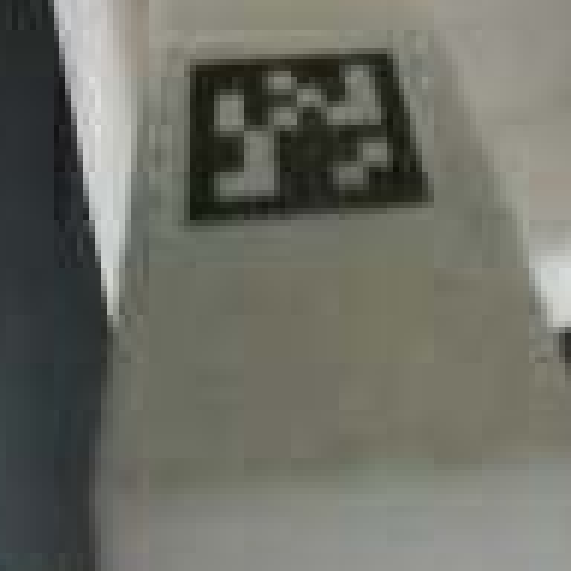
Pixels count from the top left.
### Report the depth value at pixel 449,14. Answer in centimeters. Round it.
That's 15 centimeters.

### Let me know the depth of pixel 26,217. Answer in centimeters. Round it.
Roughly 15 centimeters from the viewpoint.

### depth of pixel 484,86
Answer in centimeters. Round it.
Approximately 15 centimeters.

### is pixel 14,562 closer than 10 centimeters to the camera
no

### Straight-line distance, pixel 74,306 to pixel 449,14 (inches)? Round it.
About 3 inches.

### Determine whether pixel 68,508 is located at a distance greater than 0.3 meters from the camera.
no

